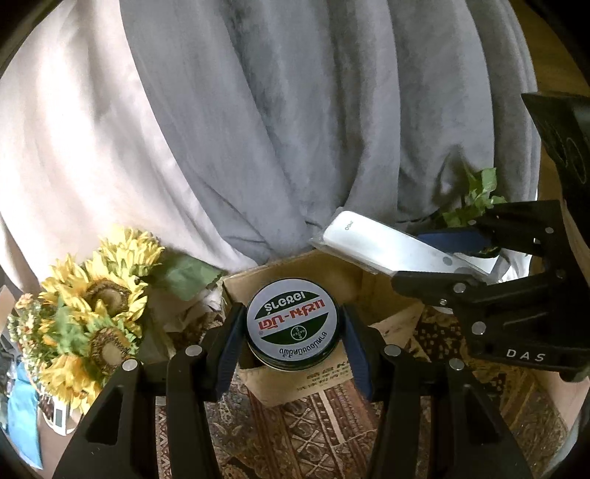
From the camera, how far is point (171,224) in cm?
Approximately 28.5 centimeters.

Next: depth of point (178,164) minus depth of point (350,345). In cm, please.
21.4 centimeters more distance.

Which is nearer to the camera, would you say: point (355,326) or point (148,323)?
Point (355,326) is nearer the lens.

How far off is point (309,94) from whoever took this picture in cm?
Close to 23.1 centimeters.

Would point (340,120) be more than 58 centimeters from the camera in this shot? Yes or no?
No.

